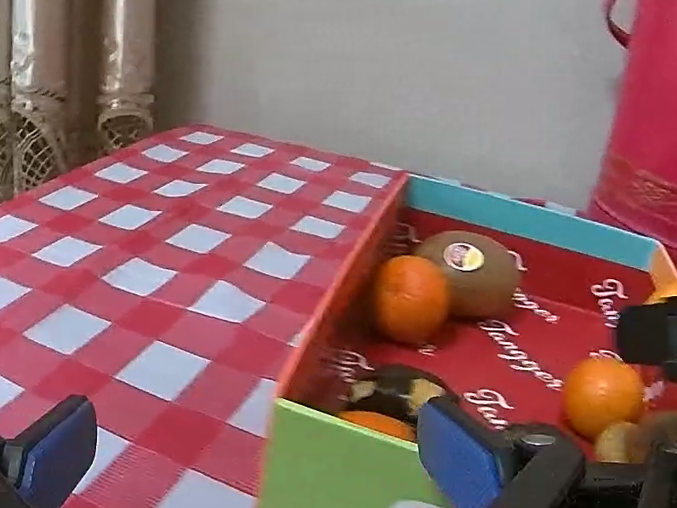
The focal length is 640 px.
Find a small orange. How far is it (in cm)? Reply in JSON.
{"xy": [408, 286], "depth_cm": 30.1}
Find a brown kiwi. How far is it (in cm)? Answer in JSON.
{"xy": [479, 267], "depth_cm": 31.9}
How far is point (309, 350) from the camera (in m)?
0.213
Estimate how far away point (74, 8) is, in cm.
59.3
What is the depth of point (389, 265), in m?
0.311
